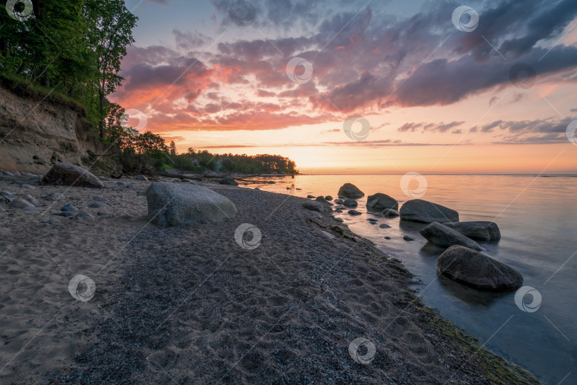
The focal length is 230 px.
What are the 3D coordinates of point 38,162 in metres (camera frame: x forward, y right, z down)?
(14.65, -16.15, -1.91)

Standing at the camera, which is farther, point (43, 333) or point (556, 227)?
point (556, 227)

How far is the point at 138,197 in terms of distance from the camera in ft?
39.7

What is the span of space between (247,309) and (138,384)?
1.67 metres

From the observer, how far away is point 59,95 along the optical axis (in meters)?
16.7

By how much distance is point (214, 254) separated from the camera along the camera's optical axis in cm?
601

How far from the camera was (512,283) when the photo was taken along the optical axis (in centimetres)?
567

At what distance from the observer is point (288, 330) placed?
10.8ft

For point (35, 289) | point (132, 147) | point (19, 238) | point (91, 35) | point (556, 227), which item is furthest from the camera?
point (132, 147)

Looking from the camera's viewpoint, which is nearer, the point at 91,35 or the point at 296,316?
the point at 296,316

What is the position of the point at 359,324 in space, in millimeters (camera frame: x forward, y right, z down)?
(3600, 1124, 2084)

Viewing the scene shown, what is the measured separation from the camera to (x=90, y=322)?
3.36 metres

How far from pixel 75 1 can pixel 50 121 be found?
8.83 m

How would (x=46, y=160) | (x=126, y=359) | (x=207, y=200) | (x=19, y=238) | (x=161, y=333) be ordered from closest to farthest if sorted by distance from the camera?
(x=126, y=359), (x=161, y=333), (x=19, y=238), (x=207, y=200), (x=46, y=160)

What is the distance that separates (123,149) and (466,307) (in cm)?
3737

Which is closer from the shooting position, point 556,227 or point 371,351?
point 371,351

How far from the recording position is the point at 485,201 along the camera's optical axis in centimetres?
2023

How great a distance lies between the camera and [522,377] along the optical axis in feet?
10.6

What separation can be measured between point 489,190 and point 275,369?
38.2 meters

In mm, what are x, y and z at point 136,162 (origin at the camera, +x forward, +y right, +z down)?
(27422, -18369, -3571)

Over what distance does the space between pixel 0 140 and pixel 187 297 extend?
17.6m

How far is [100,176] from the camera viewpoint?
61.9ft

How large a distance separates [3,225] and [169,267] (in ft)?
17.0
